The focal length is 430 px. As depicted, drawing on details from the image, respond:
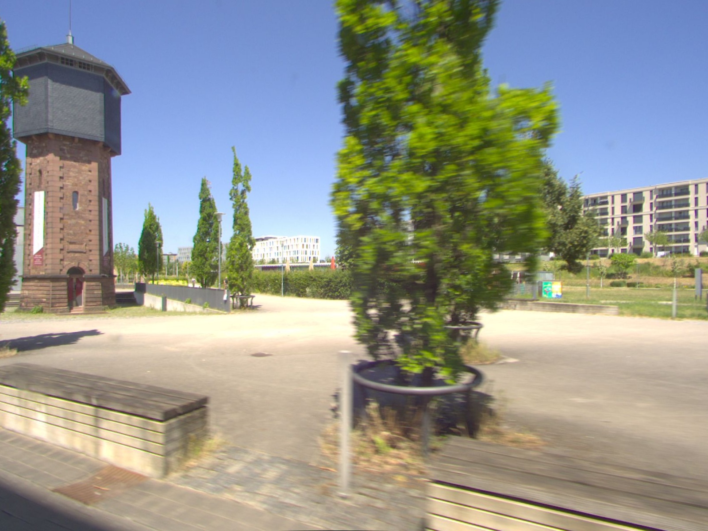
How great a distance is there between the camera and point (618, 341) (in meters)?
10.4

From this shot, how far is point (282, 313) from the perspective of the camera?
18.1m

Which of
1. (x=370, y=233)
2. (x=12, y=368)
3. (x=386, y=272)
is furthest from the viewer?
(x=12, y=368)

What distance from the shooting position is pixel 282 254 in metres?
37.5

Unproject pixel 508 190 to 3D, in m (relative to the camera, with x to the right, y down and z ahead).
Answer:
(1.02, -0.48, 2.95)

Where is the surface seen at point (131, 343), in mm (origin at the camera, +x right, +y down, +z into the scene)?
(-5363, 1810, 10180)

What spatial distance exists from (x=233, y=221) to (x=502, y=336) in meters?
13.2

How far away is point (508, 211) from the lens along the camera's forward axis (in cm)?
292

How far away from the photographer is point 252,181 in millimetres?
20353

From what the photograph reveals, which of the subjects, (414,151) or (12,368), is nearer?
(414,151)

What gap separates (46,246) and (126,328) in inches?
896

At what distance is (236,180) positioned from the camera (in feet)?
65.1

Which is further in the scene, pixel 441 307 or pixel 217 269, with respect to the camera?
pixel 217 269

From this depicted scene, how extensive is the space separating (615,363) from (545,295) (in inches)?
1027

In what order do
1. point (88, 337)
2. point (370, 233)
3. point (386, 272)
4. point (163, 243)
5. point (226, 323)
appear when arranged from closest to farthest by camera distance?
point (386, 272) → point (370, 233) → point (88, 337) → point (226, 323) → point (163, 243)

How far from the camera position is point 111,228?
33980 mm

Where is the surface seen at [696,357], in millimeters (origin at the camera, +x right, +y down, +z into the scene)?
(6409, 1661, 8431)

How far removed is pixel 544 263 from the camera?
12.1ft

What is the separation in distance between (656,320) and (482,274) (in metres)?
13.2

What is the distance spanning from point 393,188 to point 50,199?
3465 cm

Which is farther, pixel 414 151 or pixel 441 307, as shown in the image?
pixel 441 307

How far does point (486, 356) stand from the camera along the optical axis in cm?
815

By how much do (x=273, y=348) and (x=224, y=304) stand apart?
28.9 ft
